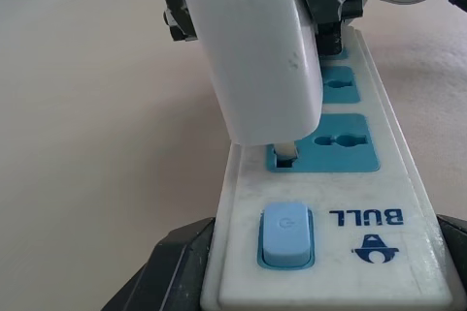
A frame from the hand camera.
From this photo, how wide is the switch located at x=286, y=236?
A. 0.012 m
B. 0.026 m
A

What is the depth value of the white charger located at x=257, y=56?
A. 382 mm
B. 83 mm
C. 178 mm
B

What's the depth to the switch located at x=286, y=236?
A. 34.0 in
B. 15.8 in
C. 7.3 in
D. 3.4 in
D

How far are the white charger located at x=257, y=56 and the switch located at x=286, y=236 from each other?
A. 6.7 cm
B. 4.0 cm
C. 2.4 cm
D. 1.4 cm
B

